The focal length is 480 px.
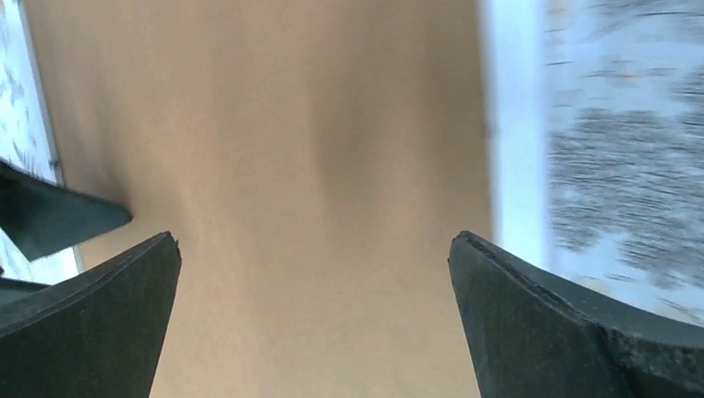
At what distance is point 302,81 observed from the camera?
0.224 meters

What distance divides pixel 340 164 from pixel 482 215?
0.067 m

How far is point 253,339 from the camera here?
28.3 cm

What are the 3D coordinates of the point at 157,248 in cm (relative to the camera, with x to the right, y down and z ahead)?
(-5.4, 1.4, 12.8)

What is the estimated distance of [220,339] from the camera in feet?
0.979

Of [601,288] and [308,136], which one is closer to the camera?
[601,288]

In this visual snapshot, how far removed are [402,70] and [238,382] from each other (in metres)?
0.215

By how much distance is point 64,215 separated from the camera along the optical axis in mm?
291

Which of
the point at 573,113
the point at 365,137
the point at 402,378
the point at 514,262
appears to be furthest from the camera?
the point at 402,378

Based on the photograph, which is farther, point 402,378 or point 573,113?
point 402,378

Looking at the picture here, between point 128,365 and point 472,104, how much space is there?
157 millimetres

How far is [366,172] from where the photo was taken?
22.0 cm

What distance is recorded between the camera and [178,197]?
285mm

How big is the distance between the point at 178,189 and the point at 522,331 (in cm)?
23.2

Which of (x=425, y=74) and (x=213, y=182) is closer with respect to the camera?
(x=425, y=74)

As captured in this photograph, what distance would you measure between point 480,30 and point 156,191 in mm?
211

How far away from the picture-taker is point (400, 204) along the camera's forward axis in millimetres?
215

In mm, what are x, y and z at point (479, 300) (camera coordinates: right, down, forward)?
(33, 26, 127)

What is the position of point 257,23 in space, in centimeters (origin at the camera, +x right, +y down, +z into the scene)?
(-4.7, -8.7, 22.9)

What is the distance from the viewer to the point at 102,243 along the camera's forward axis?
0.334 meters

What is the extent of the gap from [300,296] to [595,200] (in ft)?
0.482

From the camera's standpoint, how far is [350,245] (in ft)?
0.761

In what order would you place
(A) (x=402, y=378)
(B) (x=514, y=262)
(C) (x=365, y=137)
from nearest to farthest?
(B) (x=514, y=262) → (C) (x=365, y=137) → (A) (x=402, y=378)
